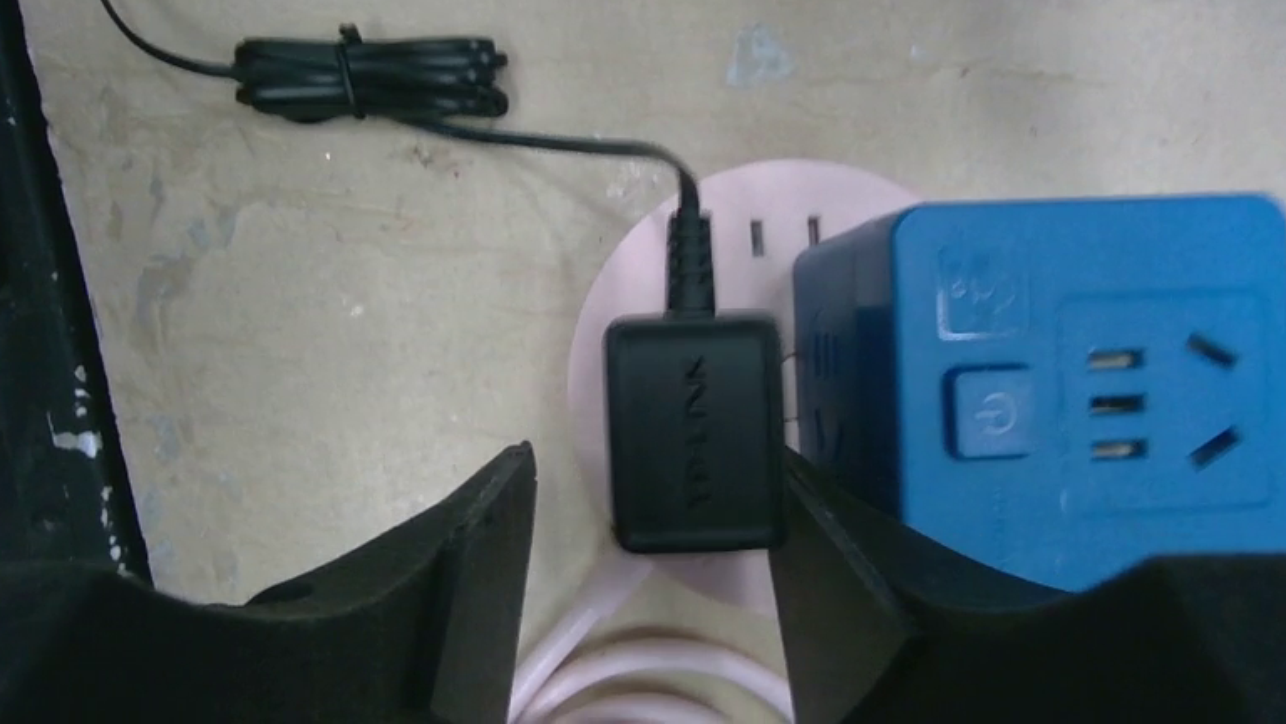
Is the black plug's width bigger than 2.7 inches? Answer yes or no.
No.
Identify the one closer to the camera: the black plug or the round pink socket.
black plug
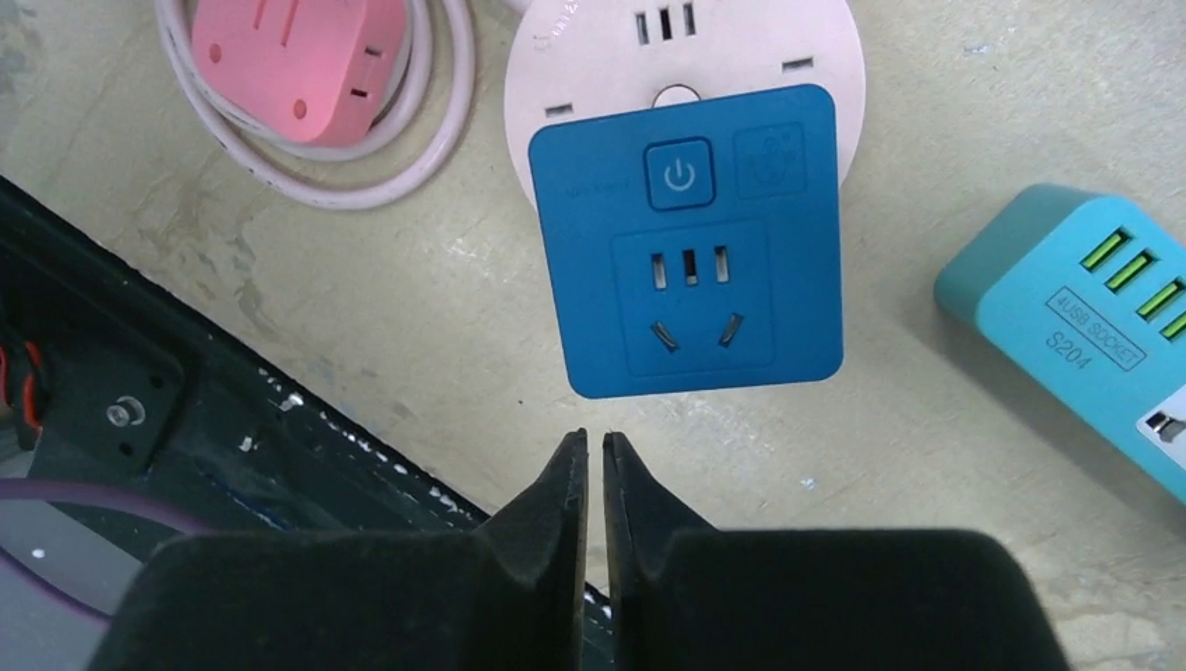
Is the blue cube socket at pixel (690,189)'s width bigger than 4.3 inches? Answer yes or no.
No.
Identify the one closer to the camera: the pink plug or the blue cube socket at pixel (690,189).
blue cube socket
